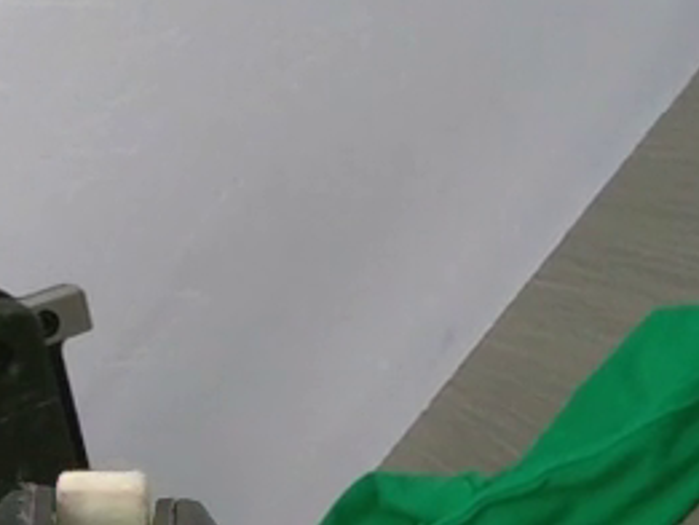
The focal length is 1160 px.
Next: the point at (341, 231) or the point at (681, 454), which is closer to the camera?
=> The nearer to the camera, of the point at (341, 231) and the point at (681, 454), is the point at (681, 454).
Next: the point at (22, 14) or the point at (413, 352), which is closer to the camera?
=> The nearer to the camera, of the point at (22, 14) and the point at (413, 352), is the point at (22, 14).
From the camera's point of view, is the point at (456, 22) more than 20 inches away?
=> Yes
Let me know the depth of the point at (14, 258). Measure in inches.
=> The depth of the point at (14, 258) is 26.7 inches.
Where along the depth axis is the point at (558, 295), counting from the camera, in inches?
=> The distance between the lens and the point at (558, 295) is 28.5 inches.
